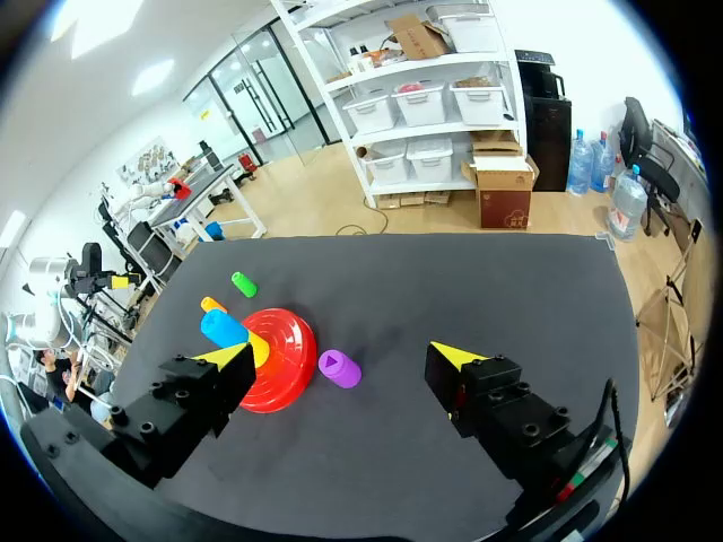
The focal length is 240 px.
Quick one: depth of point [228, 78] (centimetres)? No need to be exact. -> 317 centimetres.
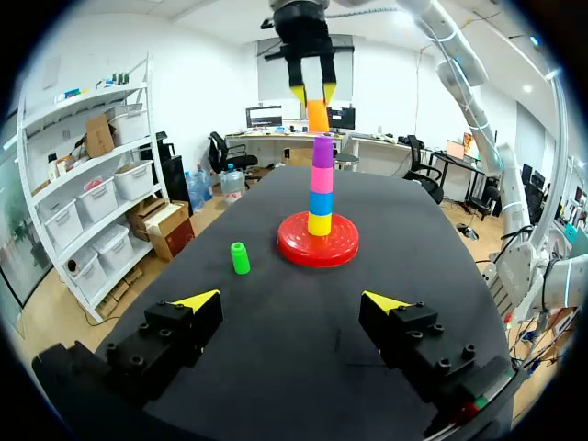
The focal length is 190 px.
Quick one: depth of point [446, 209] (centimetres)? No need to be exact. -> 232 centimetres.
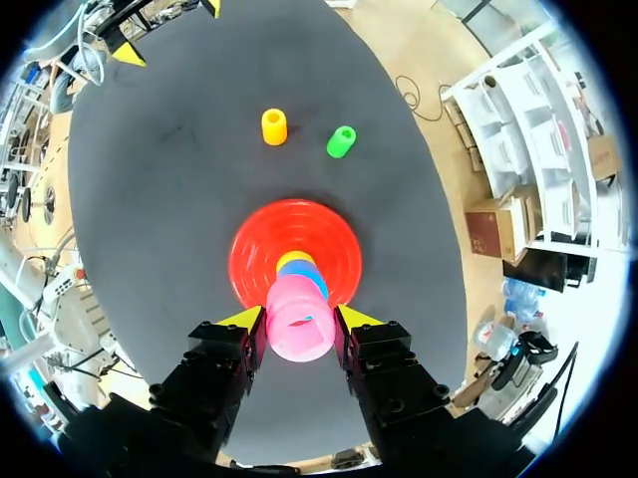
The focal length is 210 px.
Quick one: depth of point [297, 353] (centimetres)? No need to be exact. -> 10 centimetres.
